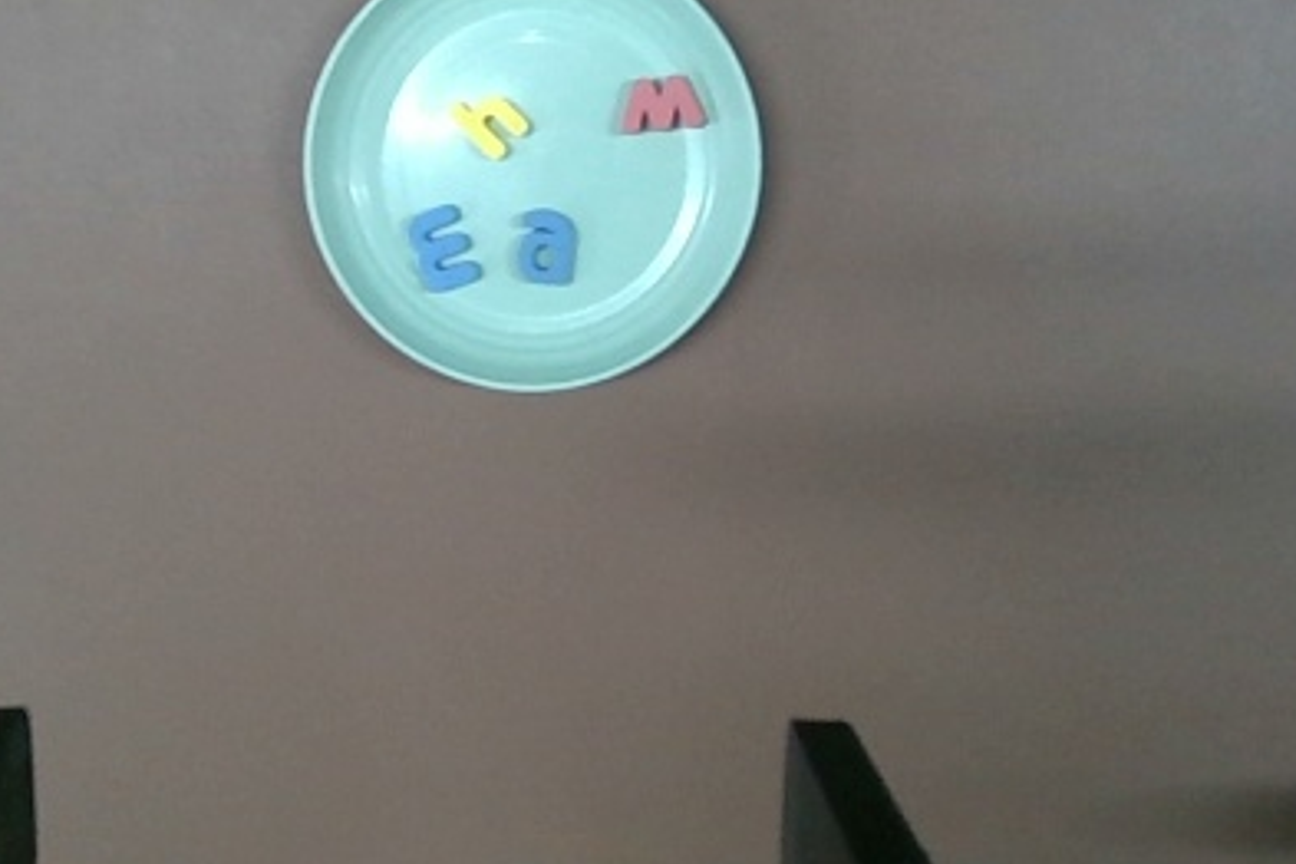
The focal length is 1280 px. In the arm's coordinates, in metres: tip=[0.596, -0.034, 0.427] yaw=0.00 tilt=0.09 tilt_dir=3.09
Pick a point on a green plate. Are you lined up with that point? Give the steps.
Green plate: pixel (565, 338)
Going straight down, the gripper lands at: (555, 361)
Offset right in the picture ≈ 0.004 m
Offset up in the picture ≈ 0.009 m
Picture right, in the arm's axes = (cos(yaw), sin(yaw)) = (cos(0.00), sin(0.00)) = (1.000, 0.000)
Picture up, in the arm's axes = (-sin(yaw), cos(yaw)) = (0.000, 1.000)
Move = offset right * picture right + offset up * picture up = 0.004 * (1.000, 0.000) + 0.009 * (0.000, 1.000) = (0.004, 0.009) m
Goal = tip + move = (0.596, -0.034) + (0.004, 0.009) = (0.600, -0.025) m
Length of the move = sqrt(0.004^2 + 0.009^2) = 0.010 m
Lined up (within 0.02 m)? 0.010 < 0.02, so yes
